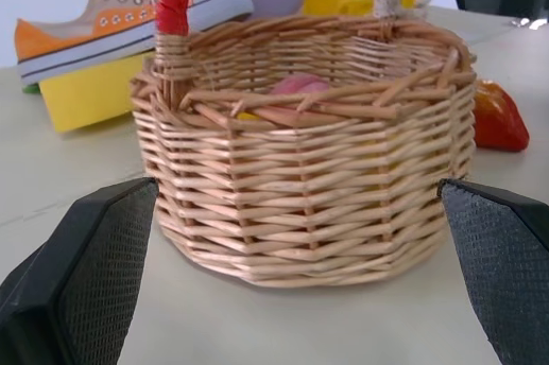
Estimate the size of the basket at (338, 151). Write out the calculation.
Actual size ≈ 17.1 cm
Opposite edges: (141, 151), (473, 151)
Size in the image = 473 - 141 = 332 px
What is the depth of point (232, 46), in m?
0.319
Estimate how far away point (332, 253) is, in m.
0.195
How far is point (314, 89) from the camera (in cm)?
26.5
